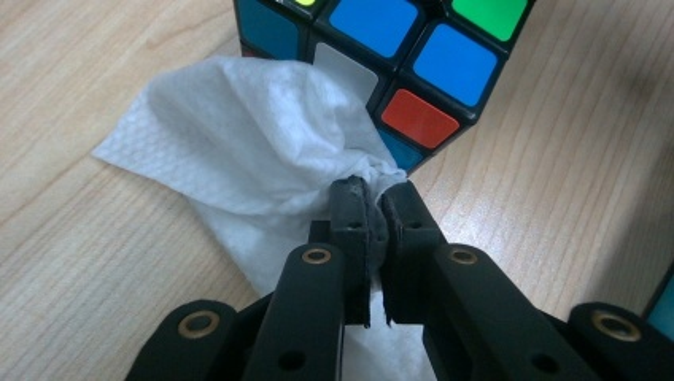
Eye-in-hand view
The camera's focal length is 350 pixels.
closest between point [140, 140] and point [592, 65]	point [140, 140]
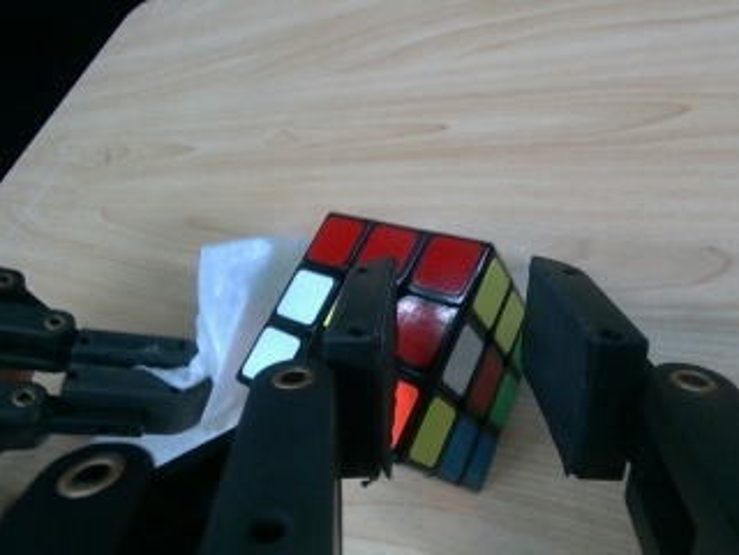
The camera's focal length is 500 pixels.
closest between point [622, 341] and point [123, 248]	point [622, 341]
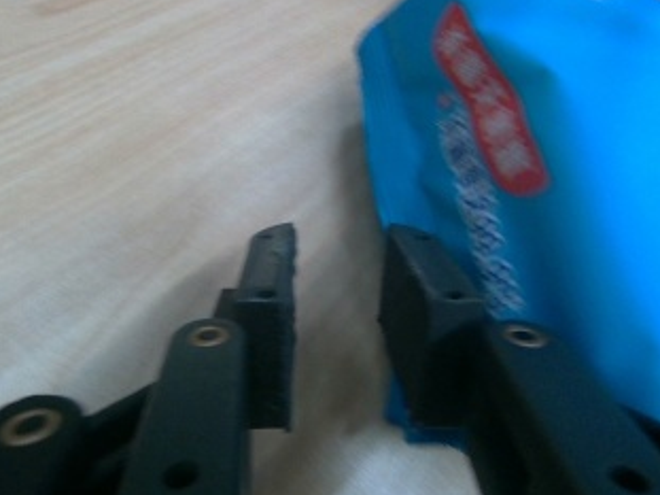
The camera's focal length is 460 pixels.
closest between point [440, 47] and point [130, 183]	point [440, 47]
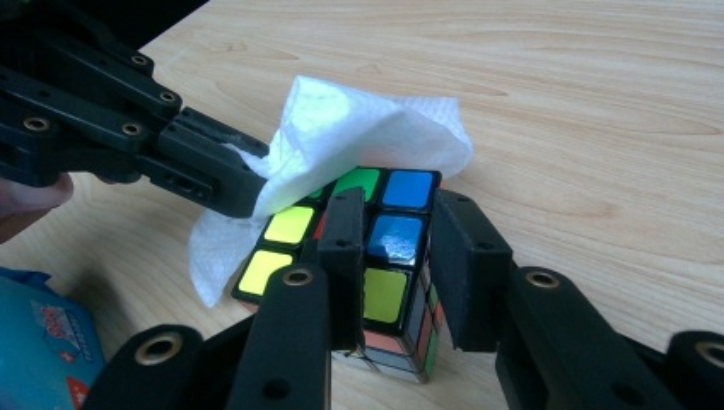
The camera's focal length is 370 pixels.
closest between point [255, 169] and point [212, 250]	point [255, 169]
